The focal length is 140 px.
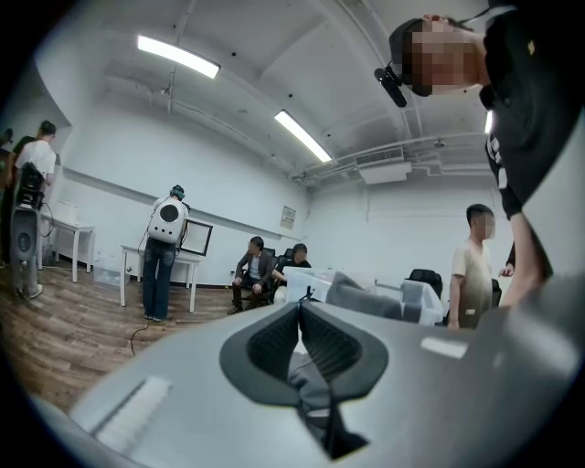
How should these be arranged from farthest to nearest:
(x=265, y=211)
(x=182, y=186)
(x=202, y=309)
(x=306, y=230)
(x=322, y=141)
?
(x=306, y=230)
(x=265, y=211)
(x=322, y=141)
(x=182, y=186)
(x=202, y=309)

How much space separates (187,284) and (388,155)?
429.4 cm

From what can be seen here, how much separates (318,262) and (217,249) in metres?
2.39

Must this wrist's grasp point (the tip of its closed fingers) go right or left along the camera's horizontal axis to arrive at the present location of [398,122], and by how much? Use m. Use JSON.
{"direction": "right", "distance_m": 1.709}

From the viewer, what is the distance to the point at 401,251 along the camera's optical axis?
90.48 inches

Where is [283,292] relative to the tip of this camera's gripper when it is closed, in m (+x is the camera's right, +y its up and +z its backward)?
(-0.173, -0.729, -1.630)

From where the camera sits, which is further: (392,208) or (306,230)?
(306,230)

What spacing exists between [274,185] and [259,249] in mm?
1863

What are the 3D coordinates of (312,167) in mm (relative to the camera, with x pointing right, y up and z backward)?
(350, 1445, -2866)

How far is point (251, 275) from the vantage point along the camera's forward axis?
2077mm

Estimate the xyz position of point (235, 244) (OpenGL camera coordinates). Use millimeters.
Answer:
(-1296, -244, -2792)

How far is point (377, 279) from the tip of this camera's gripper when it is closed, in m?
0.81

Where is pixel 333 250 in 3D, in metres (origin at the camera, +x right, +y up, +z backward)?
(0.899, -0.435, -3.284)

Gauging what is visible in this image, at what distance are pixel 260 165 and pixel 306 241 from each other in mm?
2314

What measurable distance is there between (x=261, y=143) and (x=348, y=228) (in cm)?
267.7

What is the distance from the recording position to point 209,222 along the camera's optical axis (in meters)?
2.43

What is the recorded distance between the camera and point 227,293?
7.986 feet

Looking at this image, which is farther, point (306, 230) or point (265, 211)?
point (306, 230)

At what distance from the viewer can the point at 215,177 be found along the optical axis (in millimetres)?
2360

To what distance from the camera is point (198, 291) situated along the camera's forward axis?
7.049 ft

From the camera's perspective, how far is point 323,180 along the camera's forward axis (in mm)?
3863

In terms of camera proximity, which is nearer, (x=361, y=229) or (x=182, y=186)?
(x=182, y=186)

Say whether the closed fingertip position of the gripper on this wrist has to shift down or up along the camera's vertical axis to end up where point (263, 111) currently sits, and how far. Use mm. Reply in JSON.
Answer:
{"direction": "up", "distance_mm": 2190}

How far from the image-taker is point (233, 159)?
8.377 feet

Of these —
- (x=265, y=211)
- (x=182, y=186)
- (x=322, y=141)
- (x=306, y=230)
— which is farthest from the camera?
(x=306, y=230)

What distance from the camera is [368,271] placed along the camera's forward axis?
2644 millimetres

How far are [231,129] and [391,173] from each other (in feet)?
10.11
